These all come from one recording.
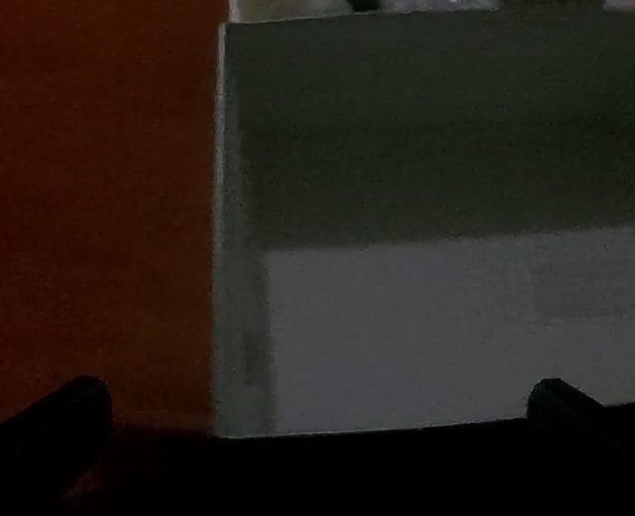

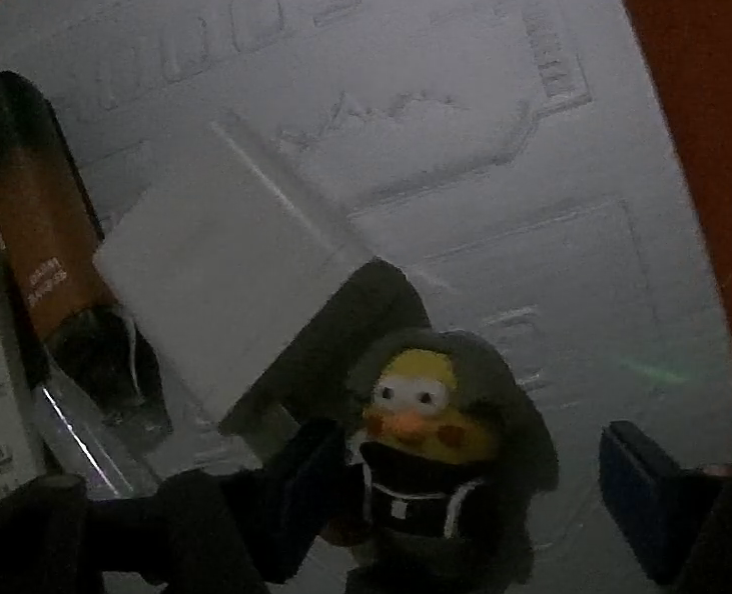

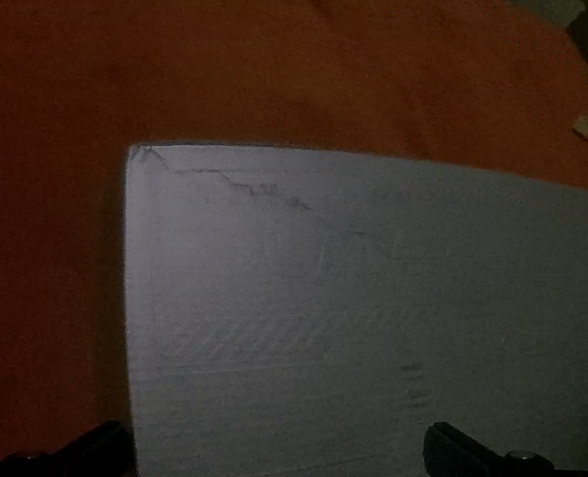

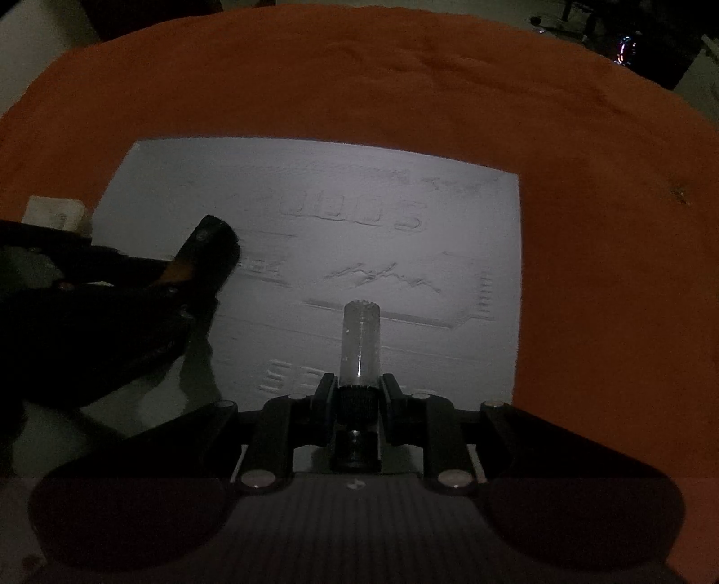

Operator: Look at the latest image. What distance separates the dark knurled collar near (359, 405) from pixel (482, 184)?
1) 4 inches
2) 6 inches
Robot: 2
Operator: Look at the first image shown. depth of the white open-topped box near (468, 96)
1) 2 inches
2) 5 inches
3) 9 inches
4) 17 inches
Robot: 4
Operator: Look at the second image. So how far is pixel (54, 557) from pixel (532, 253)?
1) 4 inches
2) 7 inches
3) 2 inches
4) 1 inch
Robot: 1
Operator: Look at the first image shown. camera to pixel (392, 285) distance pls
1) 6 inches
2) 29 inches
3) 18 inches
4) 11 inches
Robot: 3
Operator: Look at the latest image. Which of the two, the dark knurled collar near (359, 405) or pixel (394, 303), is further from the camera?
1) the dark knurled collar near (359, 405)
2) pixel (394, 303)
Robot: 2
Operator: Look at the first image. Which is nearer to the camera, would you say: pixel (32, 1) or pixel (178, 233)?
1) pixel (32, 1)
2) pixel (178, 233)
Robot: 2
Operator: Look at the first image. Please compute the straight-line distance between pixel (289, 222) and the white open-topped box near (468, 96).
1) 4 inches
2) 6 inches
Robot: 2
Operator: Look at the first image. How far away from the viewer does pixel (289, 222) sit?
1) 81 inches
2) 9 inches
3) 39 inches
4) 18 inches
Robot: 4
